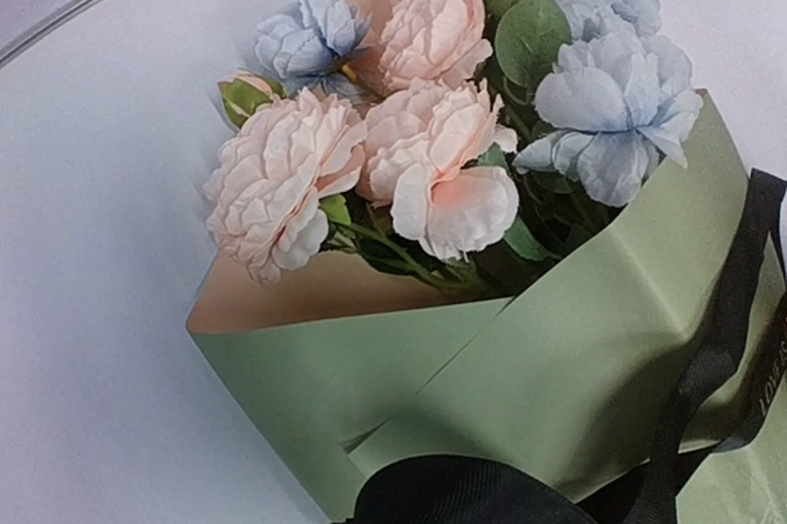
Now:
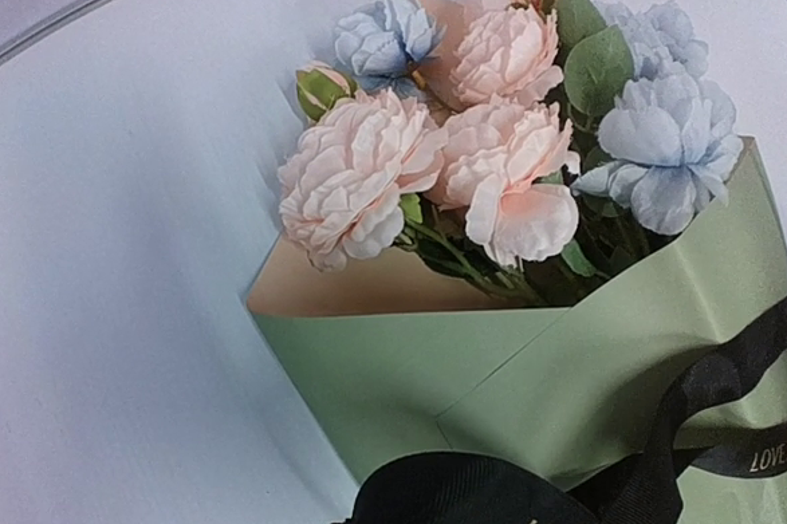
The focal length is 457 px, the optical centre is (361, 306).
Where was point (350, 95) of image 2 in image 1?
[270, 101]
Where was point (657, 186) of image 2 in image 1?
[604, 155]
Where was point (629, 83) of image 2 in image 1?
[563, 47]
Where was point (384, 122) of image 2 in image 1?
[296, 125]
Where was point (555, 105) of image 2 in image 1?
[484, 81]
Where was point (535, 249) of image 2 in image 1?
[471, 239]
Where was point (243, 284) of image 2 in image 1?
[187, 304]
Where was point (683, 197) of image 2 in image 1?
[631, 165]
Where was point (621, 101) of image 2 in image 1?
[557, 67]
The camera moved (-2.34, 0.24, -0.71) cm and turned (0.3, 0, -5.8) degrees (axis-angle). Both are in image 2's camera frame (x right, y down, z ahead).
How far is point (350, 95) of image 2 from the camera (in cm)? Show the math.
Match in image 1: (270, 101)
Lens distortion: too large to triangulate
Depth ≈ 18.8 cm
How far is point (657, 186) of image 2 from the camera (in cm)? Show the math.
Match in image 1: (604, 155)
Lens distortion: too large to triangulate
Depth ≈ 15.0 cm
